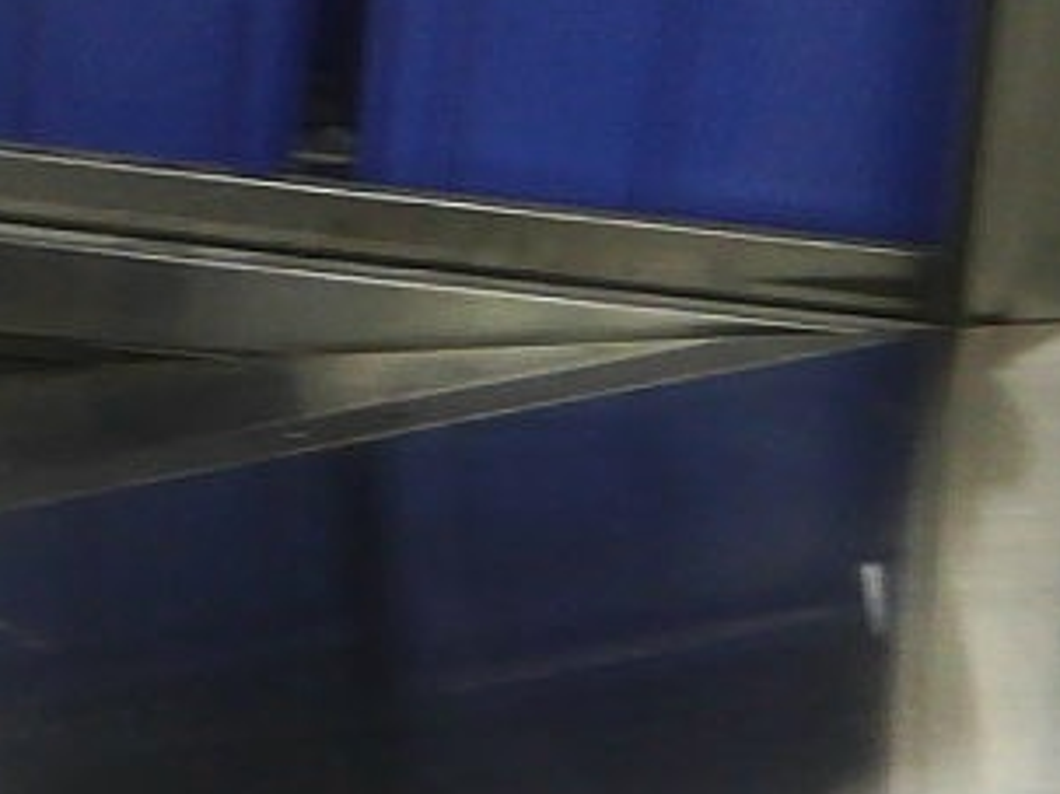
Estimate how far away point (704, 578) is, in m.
0.88
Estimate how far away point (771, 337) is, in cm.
79.7
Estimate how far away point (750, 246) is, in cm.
78.5
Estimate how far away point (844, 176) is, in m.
0.81
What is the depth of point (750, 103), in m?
0.79
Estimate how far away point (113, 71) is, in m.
0.84
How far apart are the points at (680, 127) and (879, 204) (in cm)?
10.3
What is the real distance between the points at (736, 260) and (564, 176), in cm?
8.9
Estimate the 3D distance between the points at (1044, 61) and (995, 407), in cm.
14.8
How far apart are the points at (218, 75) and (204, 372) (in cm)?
19.7
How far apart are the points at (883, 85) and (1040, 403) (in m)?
0.17
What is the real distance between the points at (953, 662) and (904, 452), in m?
0.11
